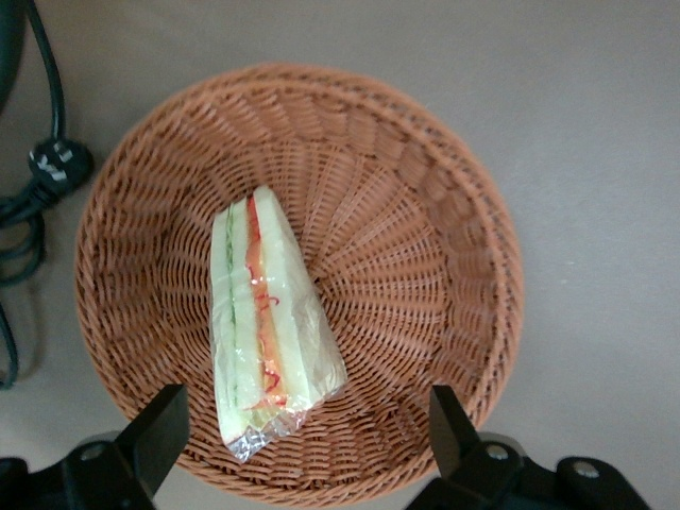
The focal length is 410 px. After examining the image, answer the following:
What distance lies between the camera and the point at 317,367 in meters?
0.21

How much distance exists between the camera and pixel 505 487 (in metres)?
0.09

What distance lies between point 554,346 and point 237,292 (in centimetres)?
23.3

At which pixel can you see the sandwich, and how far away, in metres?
(266,318), 0.214 metres

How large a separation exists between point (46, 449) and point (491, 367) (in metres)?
0.39

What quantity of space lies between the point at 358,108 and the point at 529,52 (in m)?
0.13

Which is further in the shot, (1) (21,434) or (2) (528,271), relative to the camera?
(1) (21,434)

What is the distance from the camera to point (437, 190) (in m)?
0.26

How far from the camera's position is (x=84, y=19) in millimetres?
296

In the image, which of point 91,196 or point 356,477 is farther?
point 356,477

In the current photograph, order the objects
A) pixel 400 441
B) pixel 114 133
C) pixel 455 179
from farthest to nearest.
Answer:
pixel 114 133 > pixel 400 441 > pixel 455 179

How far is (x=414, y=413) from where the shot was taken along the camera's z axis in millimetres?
293

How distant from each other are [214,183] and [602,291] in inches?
11.40

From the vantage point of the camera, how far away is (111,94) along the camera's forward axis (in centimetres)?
30.3

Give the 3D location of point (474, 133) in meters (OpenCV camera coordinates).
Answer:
(0.090, -0.088, 0.283)

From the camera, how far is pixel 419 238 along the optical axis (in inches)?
11.33

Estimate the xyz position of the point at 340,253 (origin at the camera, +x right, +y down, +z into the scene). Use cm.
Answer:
(-0.2, -0.5, 29.3)

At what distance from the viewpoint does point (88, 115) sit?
12.13 inches
